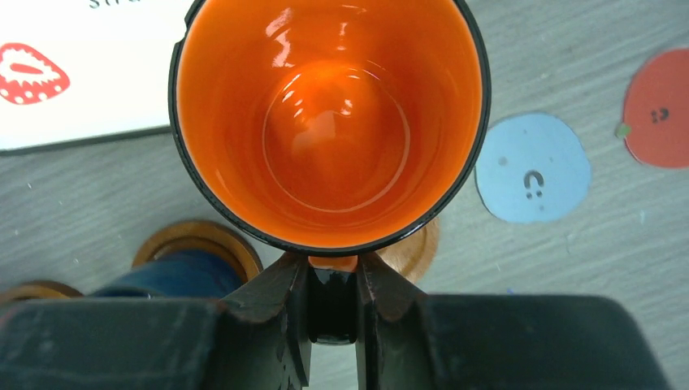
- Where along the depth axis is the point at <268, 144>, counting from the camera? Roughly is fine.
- Close to 14 cm.
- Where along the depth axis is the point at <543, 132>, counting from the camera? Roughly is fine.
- Close to 26 cm.
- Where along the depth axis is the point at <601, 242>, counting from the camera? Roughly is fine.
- Close to 27 cm.
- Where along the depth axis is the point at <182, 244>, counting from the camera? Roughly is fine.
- Close to 27 cm.
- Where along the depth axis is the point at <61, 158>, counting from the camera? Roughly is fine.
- Close to 28 cm.
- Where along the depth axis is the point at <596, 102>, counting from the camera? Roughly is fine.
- Close to 26 cm.
